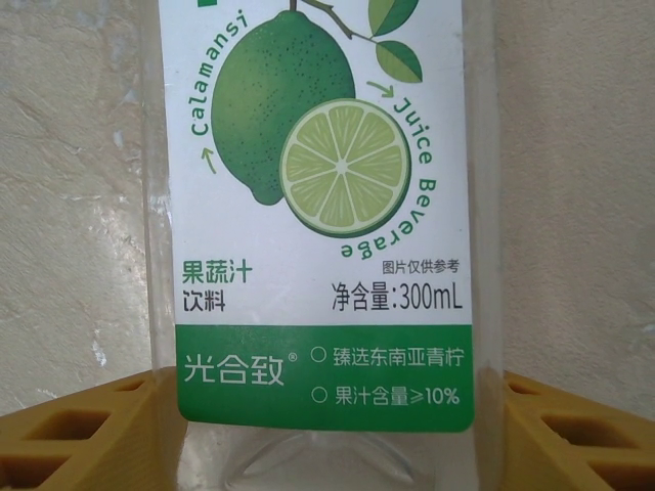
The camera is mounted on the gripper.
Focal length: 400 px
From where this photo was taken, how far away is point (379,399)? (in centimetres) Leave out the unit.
7.0
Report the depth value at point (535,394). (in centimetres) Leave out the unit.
7.8
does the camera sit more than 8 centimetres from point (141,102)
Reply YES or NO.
YES
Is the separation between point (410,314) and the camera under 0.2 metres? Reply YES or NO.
YES
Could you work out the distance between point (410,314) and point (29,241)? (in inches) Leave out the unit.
4.3
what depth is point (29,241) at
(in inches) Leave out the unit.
4.4
